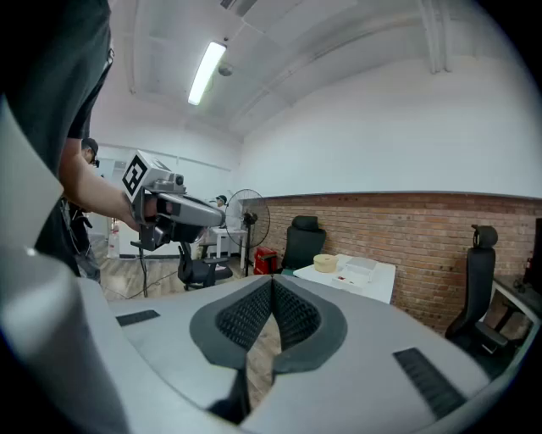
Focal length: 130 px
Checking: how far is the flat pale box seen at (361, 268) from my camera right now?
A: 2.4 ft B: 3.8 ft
A
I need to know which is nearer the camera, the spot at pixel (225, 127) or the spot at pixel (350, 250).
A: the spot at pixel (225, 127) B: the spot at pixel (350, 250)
B
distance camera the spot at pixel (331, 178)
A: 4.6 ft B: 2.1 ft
A
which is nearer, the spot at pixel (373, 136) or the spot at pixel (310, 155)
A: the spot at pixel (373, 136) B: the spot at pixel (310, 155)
A
